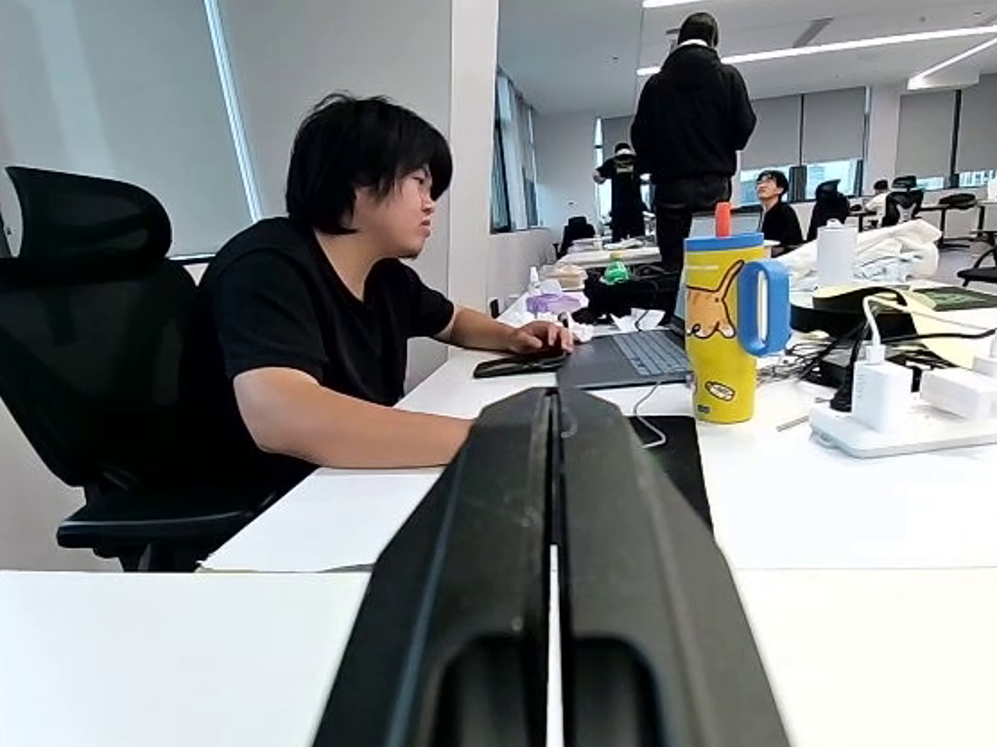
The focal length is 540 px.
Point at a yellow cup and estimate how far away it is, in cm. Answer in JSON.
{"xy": [727, 267], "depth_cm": 56.5}
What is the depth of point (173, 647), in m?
0.33
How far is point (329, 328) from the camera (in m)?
0.76
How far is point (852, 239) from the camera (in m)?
1.27
